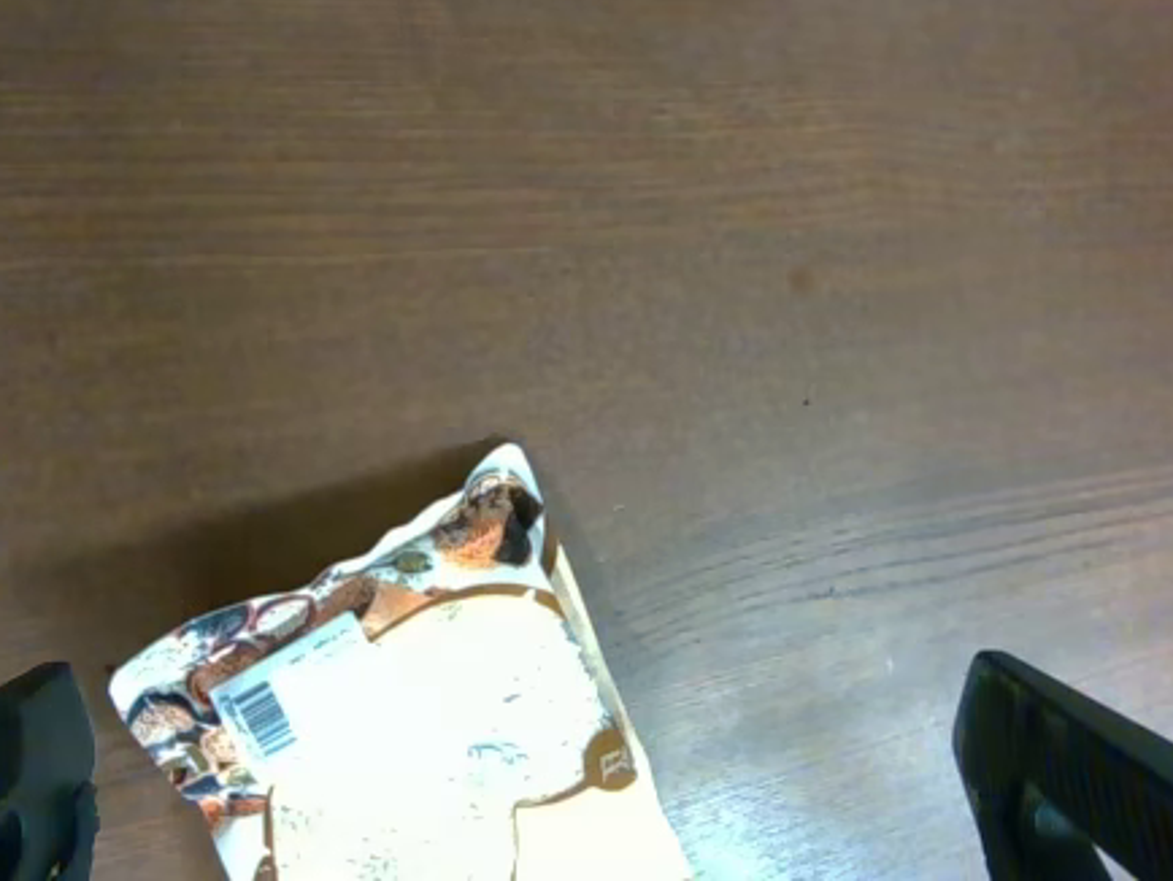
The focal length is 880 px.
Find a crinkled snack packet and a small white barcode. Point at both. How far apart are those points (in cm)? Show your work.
Crinkled snack packet: pixel (379, 717), depth ~ 28.9 cm
Small white barcode: pixel (260, 706), depth ~ 27.1 cm
Difference in the image plane ~ 3.5 cm
Depth difference = 28.9 - 27.1 = 1.8 cm
Total distance = sqrt(difference in the image plane**2 + depth difference**2) = sqrt(3.5**2 + 1.8**2) = 3.9 cm
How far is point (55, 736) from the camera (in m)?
0.089
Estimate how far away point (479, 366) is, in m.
0.324
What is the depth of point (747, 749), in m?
0.370
